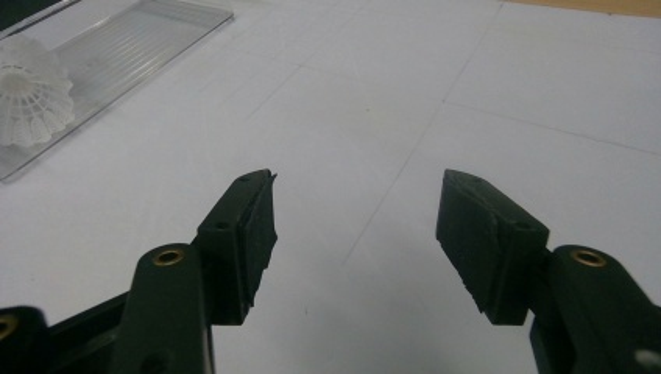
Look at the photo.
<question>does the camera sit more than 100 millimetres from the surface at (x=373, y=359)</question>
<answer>Yep.</answer>
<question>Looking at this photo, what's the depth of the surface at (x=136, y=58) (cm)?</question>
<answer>Approx. 32 centimetres.</answer>
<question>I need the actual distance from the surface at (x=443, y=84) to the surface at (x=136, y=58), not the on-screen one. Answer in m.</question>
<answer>Approx. 0.28 metres.</answer>
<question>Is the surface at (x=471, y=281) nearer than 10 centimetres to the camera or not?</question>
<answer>Yep.</answer>
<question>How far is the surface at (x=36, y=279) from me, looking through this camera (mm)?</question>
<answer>Approx. 185 millimetres.</answer>
